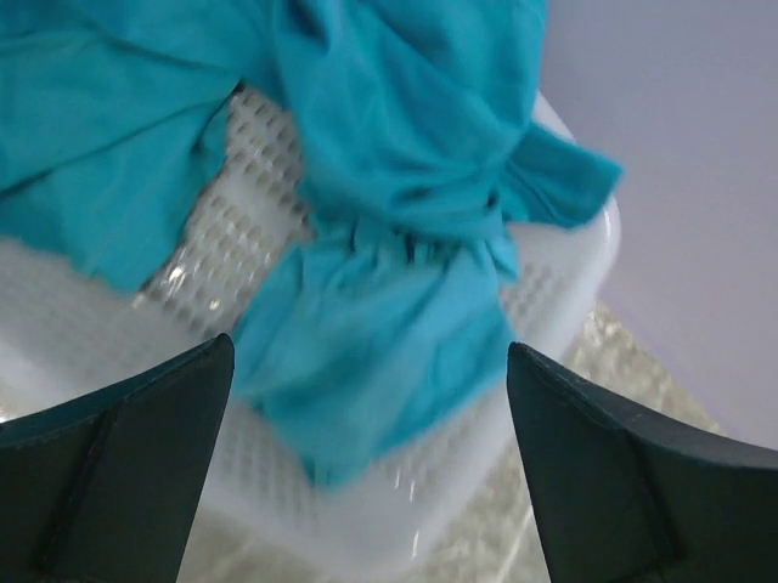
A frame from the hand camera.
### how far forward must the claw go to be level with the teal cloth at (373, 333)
About 0.053 m

